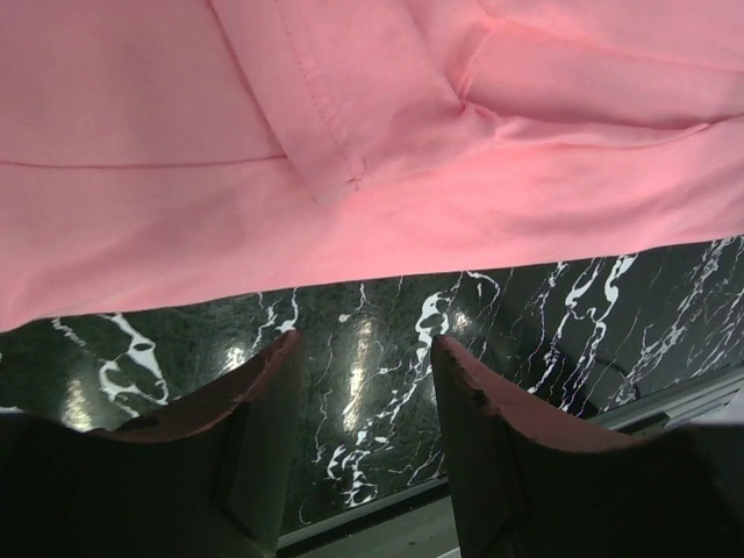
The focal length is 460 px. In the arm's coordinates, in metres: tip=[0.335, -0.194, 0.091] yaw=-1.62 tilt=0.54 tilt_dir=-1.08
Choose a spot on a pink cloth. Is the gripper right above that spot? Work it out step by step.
Pink cloth: pixel (200, 150)
Where the gripper would land: (297, 248)
Offset right in the image ≈ -0.033 m
Offset up in the image ≈ 0.050 m
Image right, in the arm's axes = (cos(yaw), sin(yaw)) = (cos(-1.62), sin(-1.62)) = (-0.049, -0.999)
Image up, in the arm's axes = (-sin(yaw), cos(yaw)) = (0.999, -0.049)
Move = offset right * image right + offset up * image up = -0.033 * (-0.049, -0.999) + 0.050 * (0.999, -0.049) = (0.052, 0.031) m
Goal = tip + move = (0.335, -0.194) + (0.052, 0.031) = (0.387, -0.163) m
Length of the move = sqrt(0.052^2 + 0.031^2) = 0.061 m
Lined up (within 0.02 m)? 0.061 >= 0.02, so no
